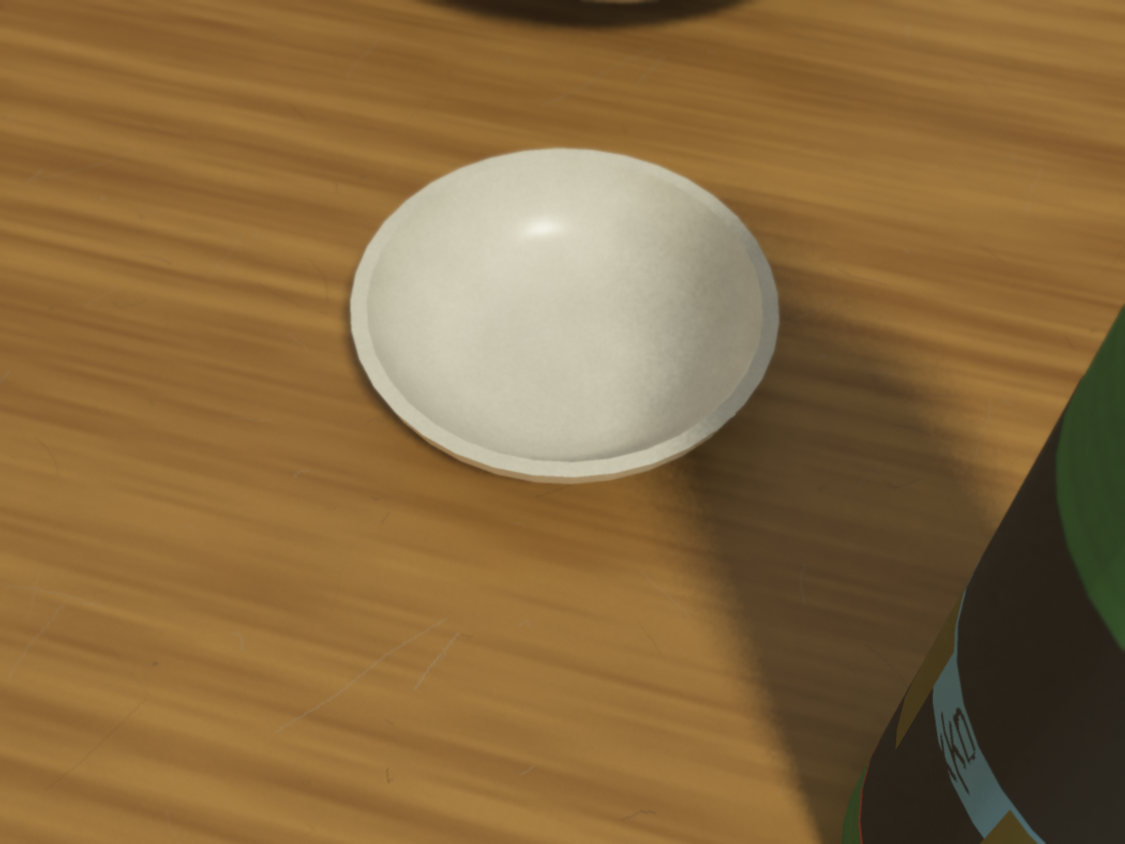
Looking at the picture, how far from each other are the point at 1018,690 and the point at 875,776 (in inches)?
2.40

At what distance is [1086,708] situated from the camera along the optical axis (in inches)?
4.64

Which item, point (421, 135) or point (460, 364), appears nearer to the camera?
point (460, 364)

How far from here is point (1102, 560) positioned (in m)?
0.109

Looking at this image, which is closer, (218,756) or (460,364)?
(218,756)

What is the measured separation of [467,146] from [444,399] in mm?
75

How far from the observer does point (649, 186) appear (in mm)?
264

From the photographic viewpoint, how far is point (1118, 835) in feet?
0.404

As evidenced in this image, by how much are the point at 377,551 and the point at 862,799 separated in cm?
9.4

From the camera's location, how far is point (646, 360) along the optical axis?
255mm

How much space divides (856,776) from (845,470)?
5.9cm

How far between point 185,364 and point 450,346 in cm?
5.3

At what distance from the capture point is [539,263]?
0.881ft

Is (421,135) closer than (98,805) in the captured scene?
No

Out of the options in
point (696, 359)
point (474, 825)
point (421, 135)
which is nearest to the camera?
point (474, 825)

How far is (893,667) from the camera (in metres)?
0.222

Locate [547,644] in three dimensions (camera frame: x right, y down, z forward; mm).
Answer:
(-3, 38, 224)

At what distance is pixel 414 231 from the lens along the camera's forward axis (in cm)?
25.7

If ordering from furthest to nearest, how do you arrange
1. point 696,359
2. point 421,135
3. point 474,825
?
point 421,135
point 696,359
point 474,825

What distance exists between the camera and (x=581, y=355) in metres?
0.255

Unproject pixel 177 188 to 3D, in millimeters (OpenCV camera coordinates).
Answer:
(-84, -51, 286)

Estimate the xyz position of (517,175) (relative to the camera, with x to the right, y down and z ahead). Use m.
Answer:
(-0.009, -0.050, 0.265)
